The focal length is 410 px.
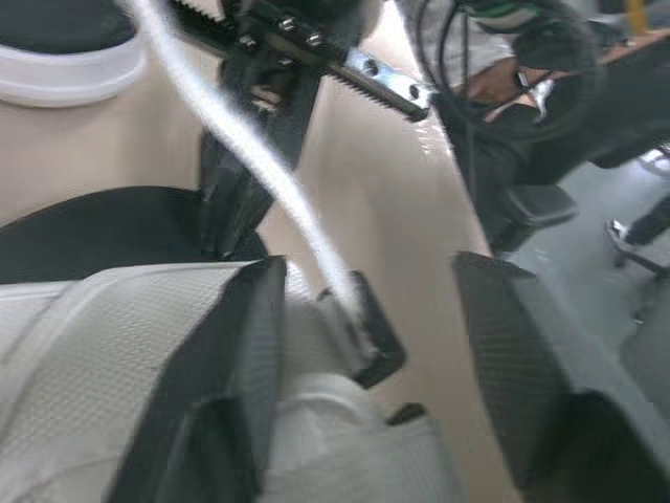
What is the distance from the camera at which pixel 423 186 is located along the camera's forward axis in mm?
283

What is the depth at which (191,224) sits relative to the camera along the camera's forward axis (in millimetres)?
145

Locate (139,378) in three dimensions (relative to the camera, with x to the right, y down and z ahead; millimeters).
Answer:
(-45, 30, 93)

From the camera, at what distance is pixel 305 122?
5.86 inches

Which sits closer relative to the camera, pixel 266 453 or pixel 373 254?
pixel 266 453

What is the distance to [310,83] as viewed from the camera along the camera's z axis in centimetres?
14.9

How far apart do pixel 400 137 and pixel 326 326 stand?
0.780 ft

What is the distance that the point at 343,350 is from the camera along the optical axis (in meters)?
0.10

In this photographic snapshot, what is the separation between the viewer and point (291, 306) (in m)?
0.12

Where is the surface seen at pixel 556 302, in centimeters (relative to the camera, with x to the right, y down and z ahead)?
(3.8, 1.0, 7.1)

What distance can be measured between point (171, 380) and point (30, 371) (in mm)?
55

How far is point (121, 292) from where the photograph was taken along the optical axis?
0.359ft

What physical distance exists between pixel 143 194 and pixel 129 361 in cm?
6.9

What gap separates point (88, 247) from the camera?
12.7 cm

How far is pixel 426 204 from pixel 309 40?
0.515ft

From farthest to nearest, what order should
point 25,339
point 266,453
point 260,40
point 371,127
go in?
point 371,127 → point 260,40 → point 25,339 → point 266,453

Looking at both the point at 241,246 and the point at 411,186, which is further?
the point at 411,186

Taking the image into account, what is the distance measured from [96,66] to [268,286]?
14.9 centimetres

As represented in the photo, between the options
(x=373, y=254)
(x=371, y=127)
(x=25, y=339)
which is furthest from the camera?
(x=371, y=127)

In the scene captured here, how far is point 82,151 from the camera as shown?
17.2 centimetres

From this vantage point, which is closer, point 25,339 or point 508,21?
point 25,339

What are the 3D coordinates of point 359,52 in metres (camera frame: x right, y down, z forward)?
(0.008, -0.069, 0.147)

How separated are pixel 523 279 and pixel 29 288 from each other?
122 mm
